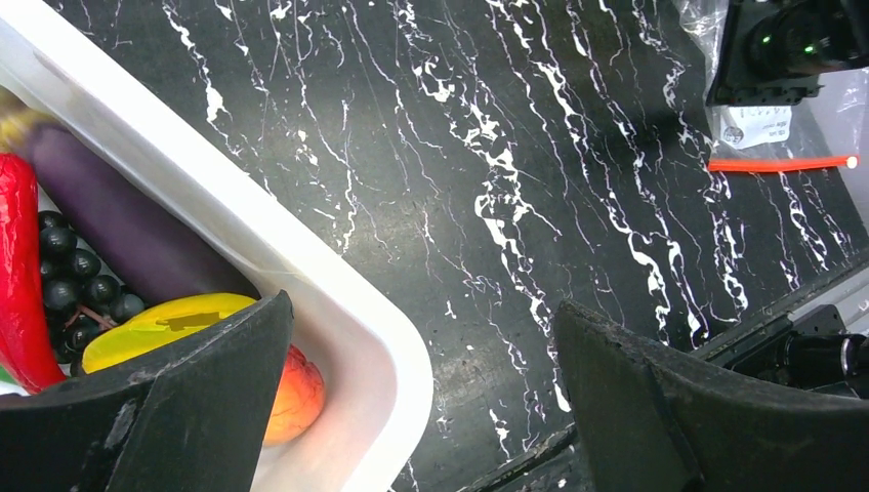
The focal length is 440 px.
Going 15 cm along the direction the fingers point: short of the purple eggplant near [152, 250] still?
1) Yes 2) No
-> 2)
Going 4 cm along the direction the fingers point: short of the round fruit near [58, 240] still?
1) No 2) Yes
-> 2)
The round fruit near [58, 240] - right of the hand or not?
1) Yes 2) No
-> 2)
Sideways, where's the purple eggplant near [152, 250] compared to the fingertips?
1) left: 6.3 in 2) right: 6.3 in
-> 1)
